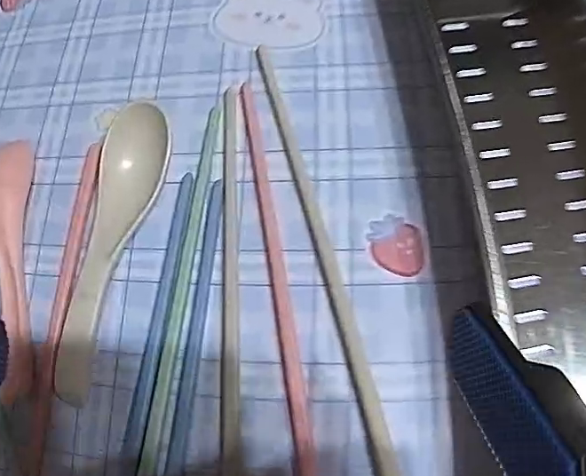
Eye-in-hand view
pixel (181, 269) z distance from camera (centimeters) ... 24.9
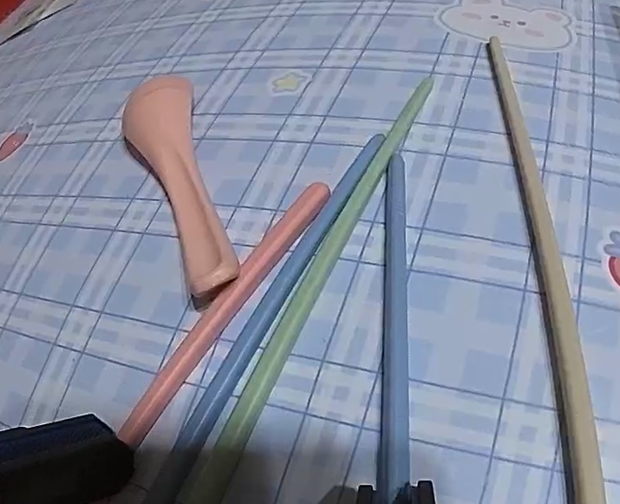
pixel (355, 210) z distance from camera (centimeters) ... 18.0
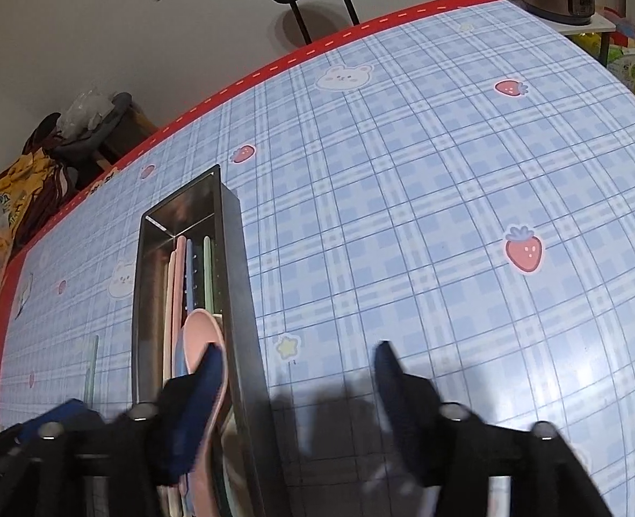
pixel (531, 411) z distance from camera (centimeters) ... 13.4
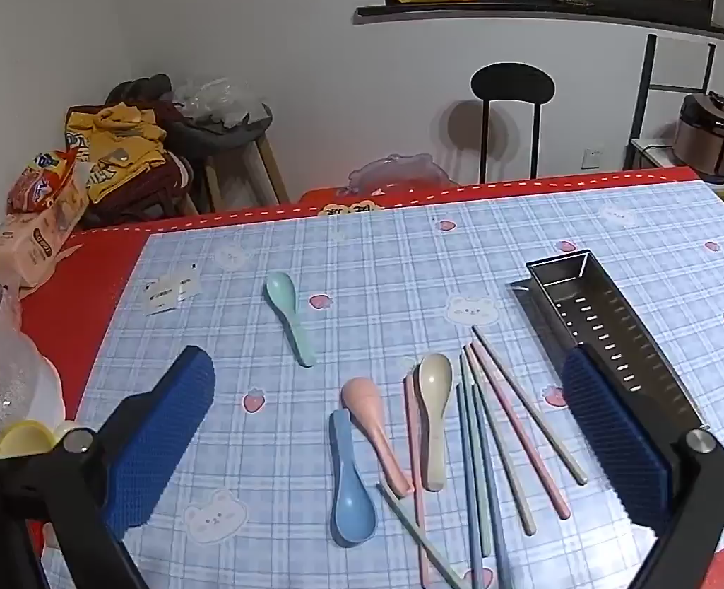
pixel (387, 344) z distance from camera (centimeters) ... 50.7
